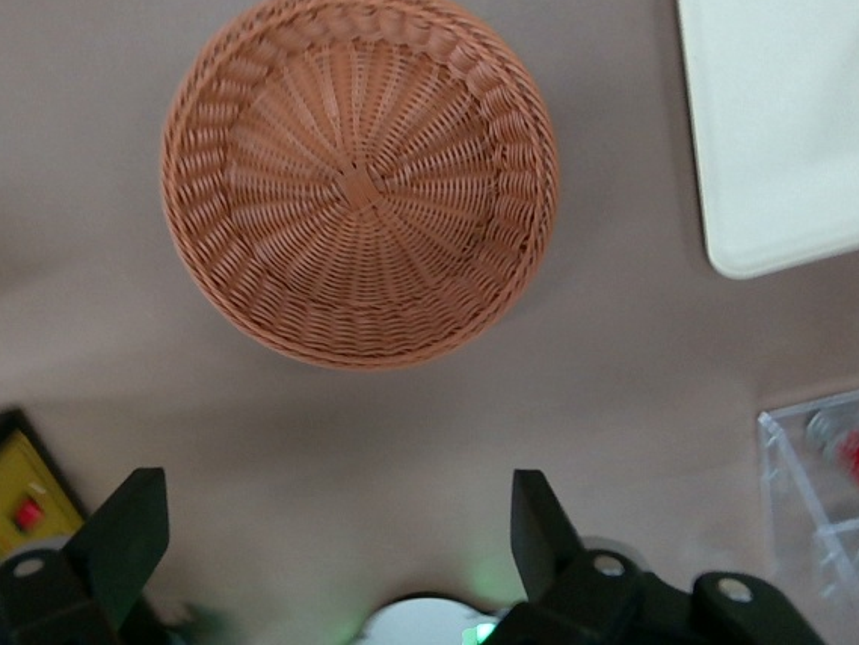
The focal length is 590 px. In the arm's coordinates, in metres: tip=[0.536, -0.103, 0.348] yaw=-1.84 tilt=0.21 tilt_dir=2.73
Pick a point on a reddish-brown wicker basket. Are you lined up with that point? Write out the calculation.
Reddish-brown wicker basket: pixel (361, 160)
Spot straight below the gripper: (381, 203)
Error right in the image ≈ -0.016 m
Error up in the image ≈ 0.034 m
Image right, in the arm's axes = (cos(yaw), sin(yaw)) = (cos(-1.84), sin(-1.84)) = (-0.266, -0.964)
Image up, in the arm's axes = (-sin(yaw), cos(yaw)) = (0.964, -0.266)
Move = error right × image right + error up × image up = -0.016 × (-0.266, -0.964) + 0.034 × (0.964, -0.266) = (0.037, 0.006) m
New position = tip + move = (0.536, -0.103) + (0.037, 0.006) = (0.573, -0.097) m
Length of the move = √(0.037² + 0.006²) = 0.037 m
Lined up (within 0.02 m)? 0.037 ≥ 0.02, so no
